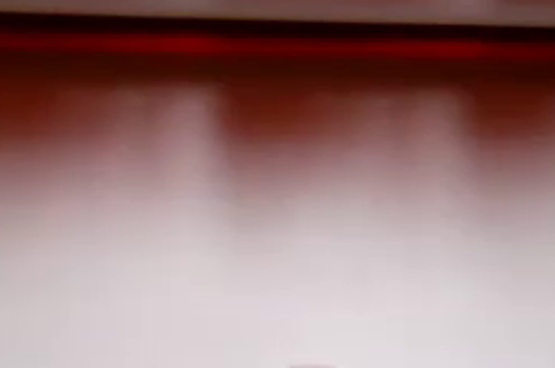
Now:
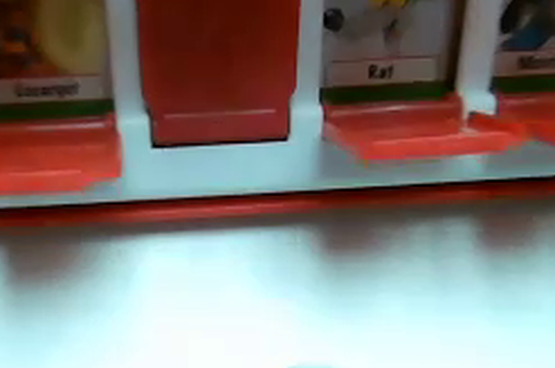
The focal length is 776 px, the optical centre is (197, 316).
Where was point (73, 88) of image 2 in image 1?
out of view
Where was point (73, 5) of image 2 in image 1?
out of view
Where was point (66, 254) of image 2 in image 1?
[58, 105]
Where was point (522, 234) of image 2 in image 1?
out of view
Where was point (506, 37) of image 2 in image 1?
out of view
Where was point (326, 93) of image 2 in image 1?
out of view
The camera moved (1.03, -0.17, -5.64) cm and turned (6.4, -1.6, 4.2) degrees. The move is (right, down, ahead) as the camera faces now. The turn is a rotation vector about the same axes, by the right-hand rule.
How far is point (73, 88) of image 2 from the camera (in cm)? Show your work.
Same point in image 1: out of view, so can't triangulate
Depth ≈ 14.3 cm
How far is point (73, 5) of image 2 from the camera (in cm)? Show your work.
Same point in image 1: out of view, so can't triangulate
Depth ≈ 13.5 cm
